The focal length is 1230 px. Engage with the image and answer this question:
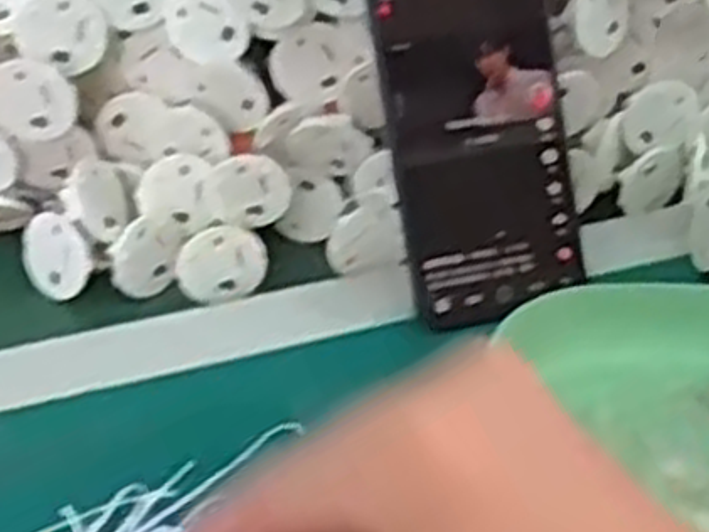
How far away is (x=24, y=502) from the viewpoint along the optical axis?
18.10 inches

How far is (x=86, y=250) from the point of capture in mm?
549

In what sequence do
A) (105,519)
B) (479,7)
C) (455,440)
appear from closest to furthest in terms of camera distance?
(455,440) → (105,519) → (479,7)

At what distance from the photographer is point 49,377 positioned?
19.90 inches

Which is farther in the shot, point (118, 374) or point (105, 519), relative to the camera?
point (118, 374)

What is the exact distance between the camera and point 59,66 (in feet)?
1.80

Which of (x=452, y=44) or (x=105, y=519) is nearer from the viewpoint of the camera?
(x=105, y=519)

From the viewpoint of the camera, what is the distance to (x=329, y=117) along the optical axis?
0.55 m

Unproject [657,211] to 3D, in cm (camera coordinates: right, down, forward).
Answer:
(14.6, -2.6, 58.8)

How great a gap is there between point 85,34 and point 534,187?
0.682ft

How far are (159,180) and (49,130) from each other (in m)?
0.05

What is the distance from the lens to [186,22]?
55.8 centimetres

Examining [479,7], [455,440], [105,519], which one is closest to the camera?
[455,440]

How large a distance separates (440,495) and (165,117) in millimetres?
368

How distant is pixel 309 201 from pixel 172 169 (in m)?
0.07

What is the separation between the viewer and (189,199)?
56.9 centimetres

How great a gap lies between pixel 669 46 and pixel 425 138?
0.479 ft

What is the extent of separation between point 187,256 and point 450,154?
5.03 inches

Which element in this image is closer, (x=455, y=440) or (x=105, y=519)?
(x=455, y=440)

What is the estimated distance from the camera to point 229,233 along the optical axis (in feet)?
1.81

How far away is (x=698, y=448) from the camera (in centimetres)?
46.5

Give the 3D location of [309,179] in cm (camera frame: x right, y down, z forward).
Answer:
(-2.2, -4.1, 59.0)

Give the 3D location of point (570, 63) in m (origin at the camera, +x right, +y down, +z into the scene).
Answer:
(0.097, -0.091, 0.550)
